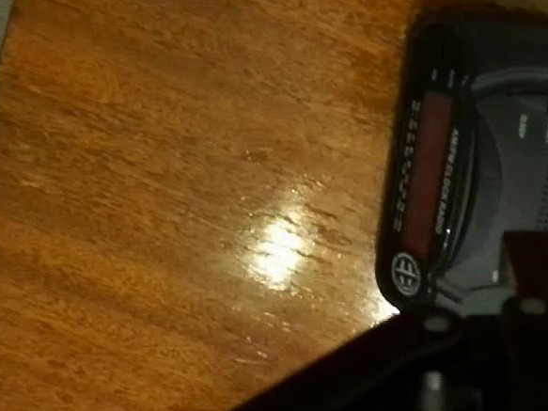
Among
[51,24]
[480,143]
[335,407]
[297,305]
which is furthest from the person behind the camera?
[297,305]

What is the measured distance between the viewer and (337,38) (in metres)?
0.294

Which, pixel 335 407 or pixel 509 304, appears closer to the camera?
pixel 335 407

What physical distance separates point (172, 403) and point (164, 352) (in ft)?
0.100

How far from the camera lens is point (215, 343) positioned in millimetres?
353

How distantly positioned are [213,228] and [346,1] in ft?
0.394

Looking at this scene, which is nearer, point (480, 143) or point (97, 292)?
point (480, 143)

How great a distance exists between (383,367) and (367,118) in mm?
210

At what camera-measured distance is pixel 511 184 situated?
0.252 meters

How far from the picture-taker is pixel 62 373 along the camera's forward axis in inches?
14.65

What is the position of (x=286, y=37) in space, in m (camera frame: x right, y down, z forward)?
(0.006, -0.072, 0.298)

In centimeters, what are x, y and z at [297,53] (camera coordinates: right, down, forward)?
(1.1, -6.5, 29.9)

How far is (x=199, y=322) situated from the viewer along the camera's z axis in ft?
1.150

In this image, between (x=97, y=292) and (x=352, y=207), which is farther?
(x=97, y=292)

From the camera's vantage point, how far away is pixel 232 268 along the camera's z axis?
1.109 ft

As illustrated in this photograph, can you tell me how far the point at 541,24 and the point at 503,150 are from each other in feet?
0.163

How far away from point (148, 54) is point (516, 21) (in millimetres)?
155

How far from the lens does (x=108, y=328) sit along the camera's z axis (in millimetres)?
359

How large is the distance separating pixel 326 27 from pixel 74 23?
10.6 cm

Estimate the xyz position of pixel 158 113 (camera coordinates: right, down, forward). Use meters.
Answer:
(-0.049, -0.041, 0.318)

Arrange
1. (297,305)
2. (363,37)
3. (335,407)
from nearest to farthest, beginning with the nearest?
(335,407) → (363,37) → (297,305)

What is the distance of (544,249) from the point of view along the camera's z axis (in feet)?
0.483

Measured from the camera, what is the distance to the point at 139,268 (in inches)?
13.60
